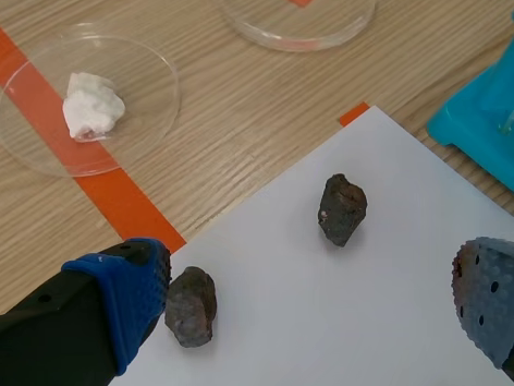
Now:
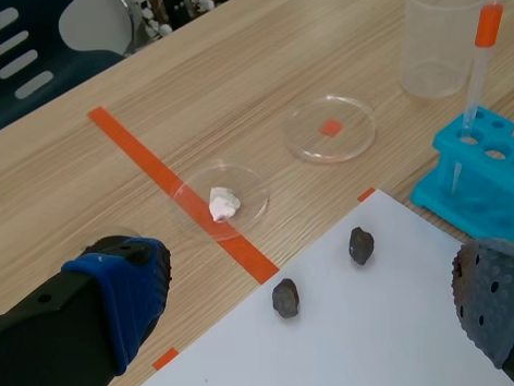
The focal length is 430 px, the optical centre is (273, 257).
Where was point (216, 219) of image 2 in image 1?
[75, 135]
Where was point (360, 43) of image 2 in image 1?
out of view
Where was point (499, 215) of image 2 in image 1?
out of view
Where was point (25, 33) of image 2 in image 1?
out of view
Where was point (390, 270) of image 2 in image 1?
[389, 260]
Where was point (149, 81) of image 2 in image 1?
out of view
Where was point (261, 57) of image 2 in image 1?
out of view
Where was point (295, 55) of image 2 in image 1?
out of view
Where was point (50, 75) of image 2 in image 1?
out of view
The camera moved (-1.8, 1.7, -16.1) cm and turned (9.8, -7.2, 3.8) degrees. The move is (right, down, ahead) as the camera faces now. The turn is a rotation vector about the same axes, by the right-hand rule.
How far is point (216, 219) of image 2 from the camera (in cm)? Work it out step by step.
Same point in image 1: (75, 135)
Lens distortion: small
With the camera's turn undone = (75, 135) rotated by (-9.8, 7.2, -3.8) degrees = (137, 226)
Parallax in x = 137 − 216 = -79 px
Pixels from centre = 137 − 273 = -136 px
Depth = (focal length × move right − pixels from centre × move ahead) ÷ parallax = (430 × (-1.8) − (-136) × (-16.1)) ÷ (-79) = (-774 − 2189.6) ÷ (-79) = -2963.6 ÷ (-79) = 37.5 cm
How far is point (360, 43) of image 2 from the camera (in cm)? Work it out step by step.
Same point in image 1: out of view, so can't triangulate
Depth by eye ≈ 50.5 cm
